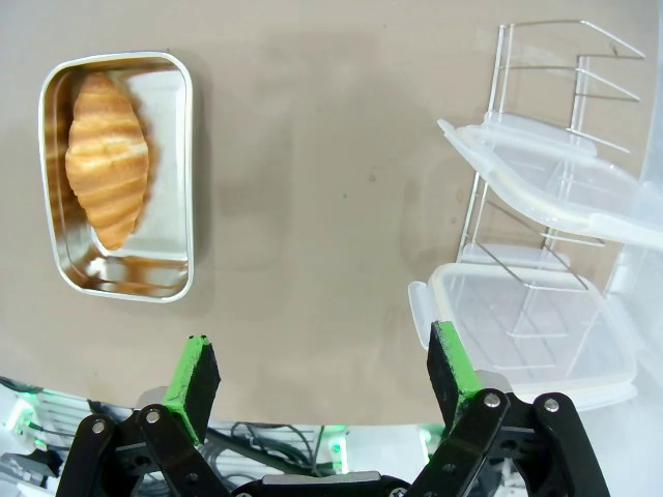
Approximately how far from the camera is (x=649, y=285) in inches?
13.77

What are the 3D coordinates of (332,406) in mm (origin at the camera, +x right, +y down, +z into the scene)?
(2, 171, 404)

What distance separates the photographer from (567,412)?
0.268 ft

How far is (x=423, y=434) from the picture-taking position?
24.32 inches

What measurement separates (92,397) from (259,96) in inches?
16.27

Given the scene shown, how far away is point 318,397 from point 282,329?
0.329 ft

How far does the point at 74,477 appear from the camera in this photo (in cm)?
6.3

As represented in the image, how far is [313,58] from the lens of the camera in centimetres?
25.6

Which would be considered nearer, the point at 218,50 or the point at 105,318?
the point at 218,50

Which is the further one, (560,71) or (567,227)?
(560,71)

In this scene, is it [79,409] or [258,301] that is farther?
[79,409]

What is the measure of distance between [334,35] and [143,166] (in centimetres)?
17.6

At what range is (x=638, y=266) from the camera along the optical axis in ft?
1.123

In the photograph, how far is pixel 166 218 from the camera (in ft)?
0.989

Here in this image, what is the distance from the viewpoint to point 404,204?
308 mm

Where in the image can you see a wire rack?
[497, 87]

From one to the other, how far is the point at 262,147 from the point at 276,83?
51mm

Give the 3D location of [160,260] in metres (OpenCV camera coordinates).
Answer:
(-0.152, 0.005, 0.313)
